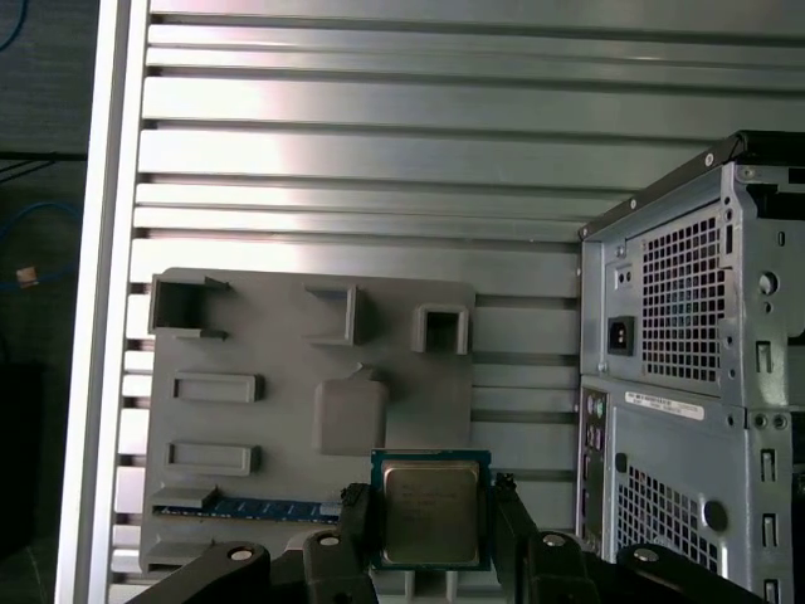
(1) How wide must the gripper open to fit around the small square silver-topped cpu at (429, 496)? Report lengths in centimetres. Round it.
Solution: 3
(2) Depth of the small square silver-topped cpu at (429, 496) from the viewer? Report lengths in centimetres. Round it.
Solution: 15
